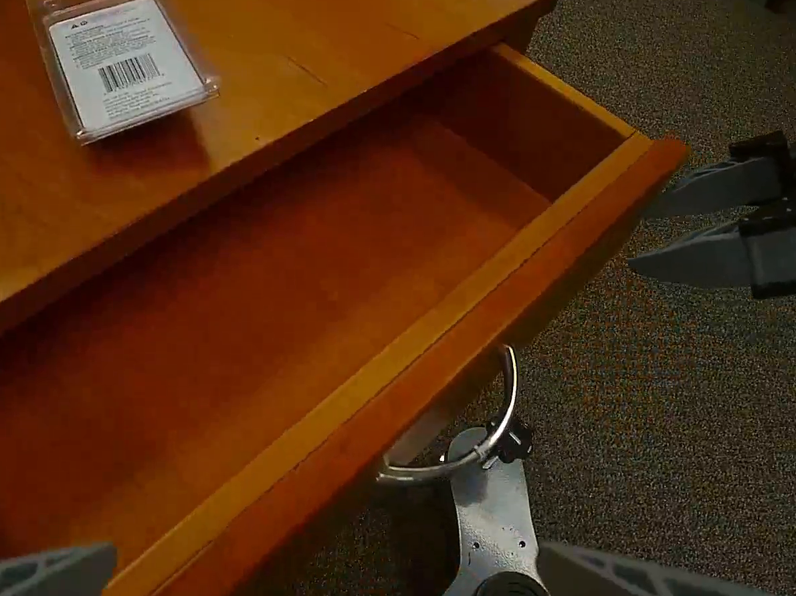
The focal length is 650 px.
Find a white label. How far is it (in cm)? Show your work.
Position in the image: (128, 69)
Opposite edges: (67, 83), (178, 42)
Size in pixels = √((178 − 67)² + (83 − 42)²) = 118 px
True size ≈ 5.7 cm
Depth = focal length × true size ÷ size in pixels = 650 × 5.7 ÷ 118 = 31.4 cm
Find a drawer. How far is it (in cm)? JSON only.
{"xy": [223, 382], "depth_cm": 35.4}
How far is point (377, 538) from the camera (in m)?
0.841
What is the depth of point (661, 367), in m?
1.039
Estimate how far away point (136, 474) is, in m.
0.322
